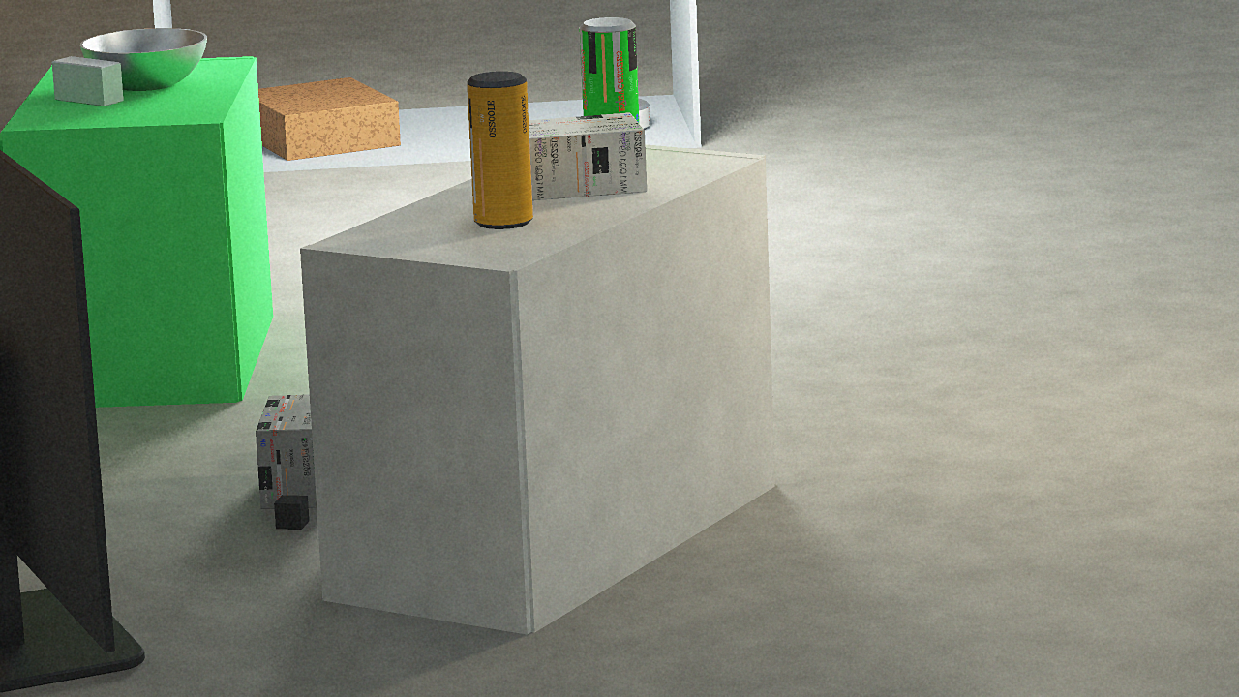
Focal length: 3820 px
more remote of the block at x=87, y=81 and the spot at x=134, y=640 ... the block at x=87, y=81
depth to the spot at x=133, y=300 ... 4.04 meters
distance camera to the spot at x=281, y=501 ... 3.65 meters
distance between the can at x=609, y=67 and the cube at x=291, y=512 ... 0.52 meters
